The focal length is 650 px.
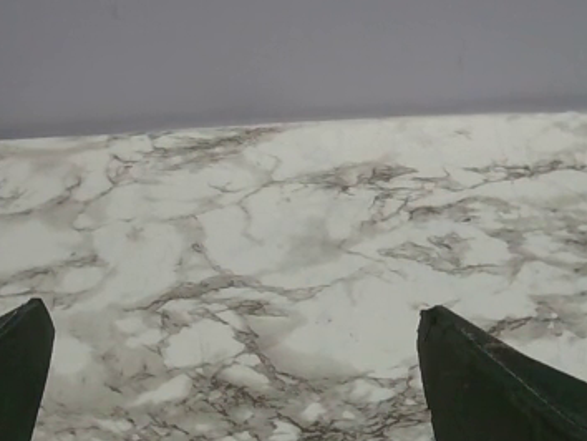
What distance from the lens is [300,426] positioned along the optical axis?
422 mm

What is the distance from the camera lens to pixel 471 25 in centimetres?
57.2

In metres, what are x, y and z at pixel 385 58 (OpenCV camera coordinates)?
(0.083, -0.146, 0.597)

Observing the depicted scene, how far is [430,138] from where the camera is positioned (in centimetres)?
60.9

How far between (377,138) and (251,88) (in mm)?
128

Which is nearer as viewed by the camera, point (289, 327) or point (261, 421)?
point (261, 421)

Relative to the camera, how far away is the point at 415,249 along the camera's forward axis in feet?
1.700

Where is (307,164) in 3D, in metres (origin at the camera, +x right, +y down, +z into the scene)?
(0.012, -0.050, 0.598)

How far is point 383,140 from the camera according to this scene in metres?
0.613

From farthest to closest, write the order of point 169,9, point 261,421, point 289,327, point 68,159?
point 68,159
point 169,9
point 289,327
point 261,421

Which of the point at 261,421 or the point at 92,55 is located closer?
the point at 261,421

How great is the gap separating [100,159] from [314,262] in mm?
251

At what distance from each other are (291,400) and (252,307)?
0.084 m

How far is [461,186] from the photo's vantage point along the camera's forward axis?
56.3 cm

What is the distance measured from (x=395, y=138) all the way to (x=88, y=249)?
295 mm

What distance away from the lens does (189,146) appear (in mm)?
631

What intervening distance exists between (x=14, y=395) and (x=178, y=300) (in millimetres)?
381

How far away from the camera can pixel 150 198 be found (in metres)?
0.584

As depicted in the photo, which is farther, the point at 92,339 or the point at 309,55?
the point at 309,55

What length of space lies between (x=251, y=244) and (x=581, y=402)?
0.452 meters

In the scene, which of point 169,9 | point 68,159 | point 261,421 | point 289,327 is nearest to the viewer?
point 261,421

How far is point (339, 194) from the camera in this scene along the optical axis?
568mm

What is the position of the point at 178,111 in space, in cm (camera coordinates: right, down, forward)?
(-11.5, -10.7, 64.3)
